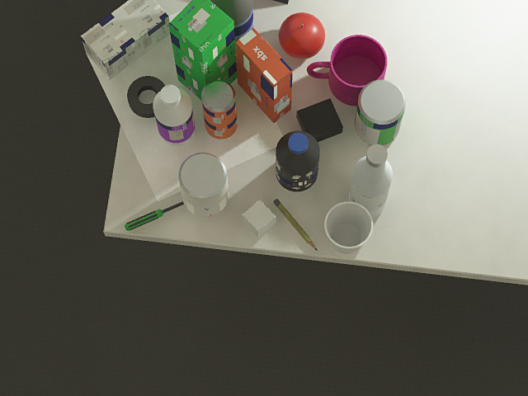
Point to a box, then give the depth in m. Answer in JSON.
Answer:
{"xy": [263, 75], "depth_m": 2.149}

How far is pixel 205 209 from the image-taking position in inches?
87.15

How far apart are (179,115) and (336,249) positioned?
32.4cm

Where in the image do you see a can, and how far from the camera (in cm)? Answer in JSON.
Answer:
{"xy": [204, 184], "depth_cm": 215.6}

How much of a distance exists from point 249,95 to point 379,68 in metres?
0.22

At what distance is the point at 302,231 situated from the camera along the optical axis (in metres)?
2.24

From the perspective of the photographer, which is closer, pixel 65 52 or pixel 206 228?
pixel 206 228

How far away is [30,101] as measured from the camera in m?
2.99

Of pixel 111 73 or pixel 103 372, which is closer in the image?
pixel 111 73

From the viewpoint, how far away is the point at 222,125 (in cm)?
222.9

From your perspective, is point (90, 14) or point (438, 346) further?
point (90, 14)

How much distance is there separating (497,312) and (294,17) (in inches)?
34.69

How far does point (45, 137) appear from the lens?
2971 millimetres

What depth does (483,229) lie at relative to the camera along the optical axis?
2247 millimetres

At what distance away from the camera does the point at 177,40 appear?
84.11 inches

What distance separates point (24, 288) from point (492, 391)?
0.96 meters

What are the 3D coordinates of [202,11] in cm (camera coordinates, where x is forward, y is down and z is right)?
(211.1, -27.8, -9.1)

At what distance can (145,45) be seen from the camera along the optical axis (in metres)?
2.31

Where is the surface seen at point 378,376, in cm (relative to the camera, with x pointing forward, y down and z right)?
(282.1, 35.5, 22.7)
